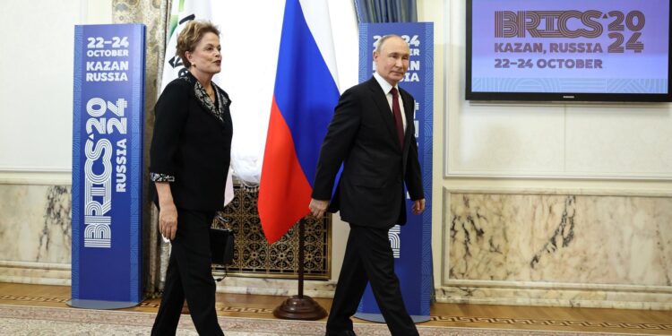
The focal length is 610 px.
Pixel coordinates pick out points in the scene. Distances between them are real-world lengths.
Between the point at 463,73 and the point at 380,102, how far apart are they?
1.50 m

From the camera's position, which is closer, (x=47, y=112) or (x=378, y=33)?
(x=378, y=33)

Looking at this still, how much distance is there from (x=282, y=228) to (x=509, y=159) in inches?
63.2

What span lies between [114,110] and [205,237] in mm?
1823

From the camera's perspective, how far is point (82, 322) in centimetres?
331

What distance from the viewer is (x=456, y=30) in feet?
13.3

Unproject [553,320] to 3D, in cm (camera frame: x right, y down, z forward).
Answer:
(129, 90, 359)

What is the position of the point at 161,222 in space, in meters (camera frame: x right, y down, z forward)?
(-0.63, 0.20, 2.20)

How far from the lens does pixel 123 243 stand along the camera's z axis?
3773 mm

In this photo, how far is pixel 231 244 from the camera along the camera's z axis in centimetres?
243

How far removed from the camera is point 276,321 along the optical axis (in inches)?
135

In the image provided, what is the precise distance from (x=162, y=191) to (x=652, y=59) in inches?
130

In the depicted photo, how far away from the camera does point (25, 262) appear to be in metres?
4.36

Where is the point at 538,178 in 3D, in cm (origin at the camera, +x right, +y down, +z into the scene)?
(134, 7, 400)

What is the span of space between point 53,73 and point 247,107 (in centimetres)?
146

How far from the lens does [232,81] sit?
13.6 ft

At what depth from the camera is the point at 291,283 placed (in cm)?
413

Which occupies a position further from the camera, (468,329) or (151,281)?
(151,281)

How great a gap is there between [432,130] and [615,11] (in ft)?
4.99

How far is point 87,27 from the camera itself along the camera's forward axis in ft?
12.4
